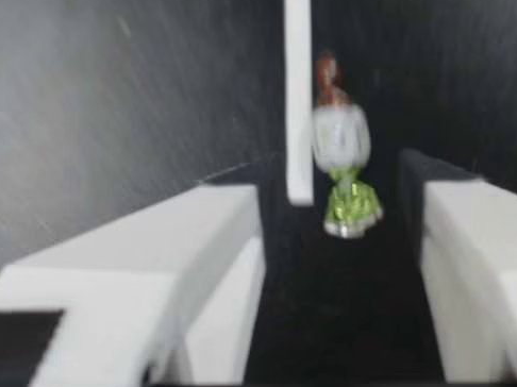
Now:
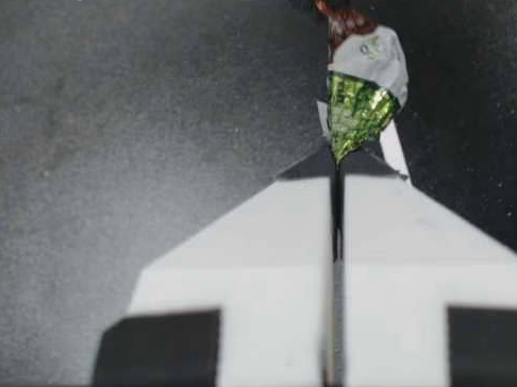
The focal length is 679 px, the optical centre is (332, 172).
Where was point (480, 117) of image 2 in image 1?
out of view
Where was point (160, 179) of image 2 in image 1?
out of view
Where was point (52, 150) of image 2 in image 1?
out of view
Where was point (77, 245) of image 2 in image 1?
out of view
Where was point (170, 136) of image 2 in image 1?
out of view
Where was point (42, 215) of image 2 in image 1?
out of view
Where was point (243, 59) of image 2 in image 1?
out of view
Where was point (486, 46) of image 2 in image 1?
out of view
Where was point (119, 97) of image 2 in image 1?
out of view
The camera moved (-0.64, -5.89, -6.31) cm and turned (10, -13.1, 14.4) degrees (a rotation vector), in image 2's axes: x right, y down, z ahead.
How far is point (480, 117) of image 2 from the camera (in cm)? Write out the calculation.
In image 1: out of view, so can't triangulate
Estimated depth ≈ 33.5 cm
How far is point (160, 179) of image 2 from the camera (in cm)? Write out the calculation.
In image 1: out of view, so can't triangulate
Estimated depth ≈ 37.4 cm
